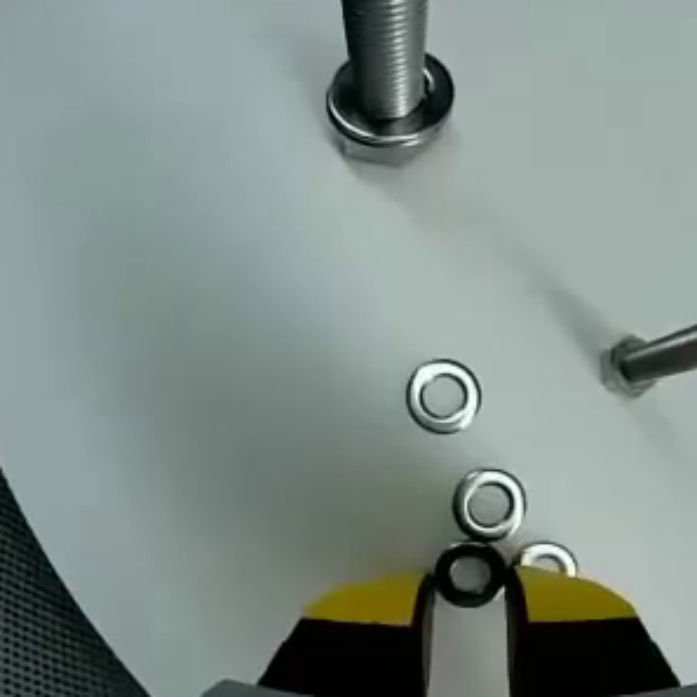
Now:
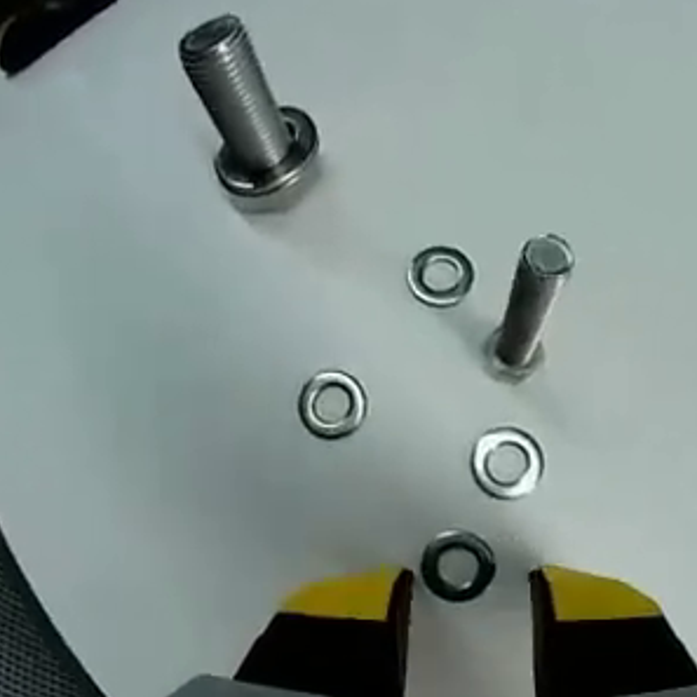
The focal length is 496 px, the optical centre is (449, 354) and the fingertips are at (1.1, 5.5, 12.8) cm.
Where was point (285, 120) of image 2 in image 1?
[423, 70]
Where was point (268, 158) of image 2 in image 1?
[396, 108]
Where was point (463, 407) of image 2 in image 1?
[576, 418]
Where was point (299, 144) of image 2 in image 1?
[432, 99]
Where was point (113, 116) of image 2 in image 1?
[177, 18]
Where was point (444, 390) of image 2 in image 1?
[559, 398]
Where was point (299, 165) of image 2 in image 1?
[433, 123]
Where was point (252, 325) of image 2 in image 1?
[353, 294]
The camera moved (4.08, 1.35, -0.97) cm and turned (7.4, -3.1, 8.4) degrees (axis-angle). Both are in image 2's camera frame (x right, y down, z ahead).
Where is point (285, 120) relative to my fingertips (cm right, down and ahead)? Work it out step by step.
In image 1: (423, 70)
Lens distortion: too large to triangulate
Estimated depth: about 14.6 cm
Right of the camera: about -5.5 cm
Down from the camera: about -7.8 cm
Offset = (right, down, depth) - fingertips = (-5.5, -7.8, 14.6) - (1.1, 5.5, 12.8) = (-6.6, -13.3, 1.8) cm
Between the fingers? no
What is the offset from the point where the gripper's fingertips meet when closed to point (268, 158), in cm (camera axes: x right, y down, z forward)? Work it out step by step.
In image 1: (396, 108)
Lens distortion: too large to triangulate
Estimated depth: about 13.8 cm
Right of the camera: about -5.6 cm
Down from the camera: about -6.1 cm
Offset = (right, down, depth) - fingertips = (-5.6, -6.1, 13.8) - (1.1, 5.5, 12.8) = (-6.7, -11.6, 1.0) cm
Between the fingers? no
